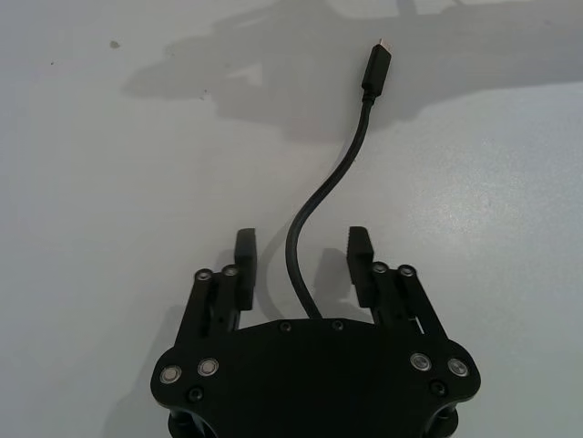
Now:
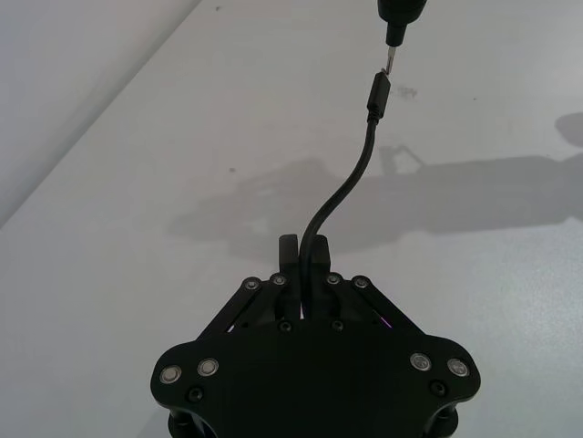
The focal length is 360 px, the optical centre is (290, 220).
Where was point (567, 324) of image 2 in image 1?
[562, 233]
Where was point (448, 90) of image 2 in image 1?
out of view
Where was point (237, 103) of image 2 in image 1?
out of view
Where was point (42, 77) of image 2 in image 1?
out of view
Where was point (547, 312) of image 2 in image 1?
[540, 220]
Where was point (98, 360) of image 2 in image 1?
out of view
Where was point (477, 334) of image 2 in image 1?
[458, 252]
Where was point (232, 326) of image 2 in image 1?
on the gripper
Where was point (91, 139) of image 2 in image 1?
out of view
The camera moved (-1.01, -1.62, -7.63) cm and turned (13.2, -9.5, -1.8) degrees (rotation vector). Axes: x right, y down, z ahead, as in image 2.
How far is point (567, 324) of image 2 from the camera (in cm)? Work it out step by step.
Match in image 1: (562, 233)
Lens distortion: small
Corrected for the turn = (562, 233) rotated by (-13.2, 9.5, 1.8) degrees = (684, 340)
Shift in x = 684 - 567 = 117 px
Pixels from centre = 684 - 290 = 394 px
Depth = (focal length × move right - pixels from centre × move ahead) / shift = (360 × (-1.01) - 394 × (-7.63)) / 117 = (-363.6 - (-3006.22)) / 117 = 2642.62 / 117 = 22.6 cm
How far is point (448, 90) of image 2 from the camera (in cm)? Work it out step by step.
Match in image 1: out of view, so can't triangulate
Depth by eye ≈ 33.1 cm
